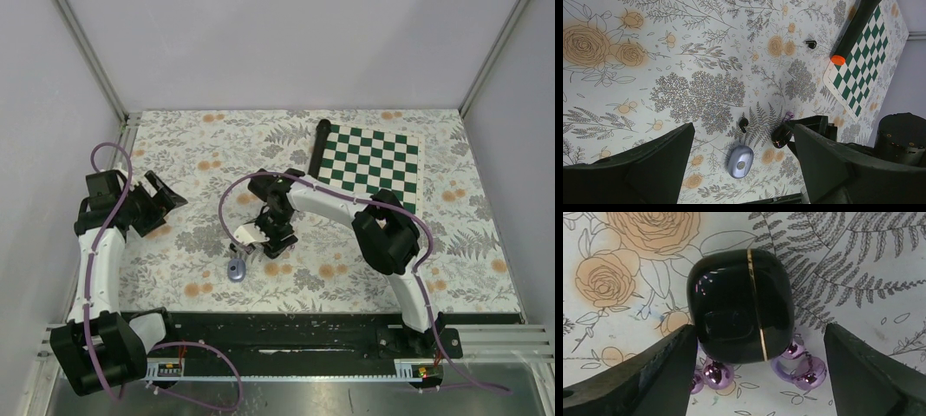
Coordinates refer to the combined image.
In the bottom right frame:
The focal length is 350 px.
the black case @ (742, 303) width (real):
1.7 inches
sensor-to-black case @ (742, 303) distance:
5.5 inches
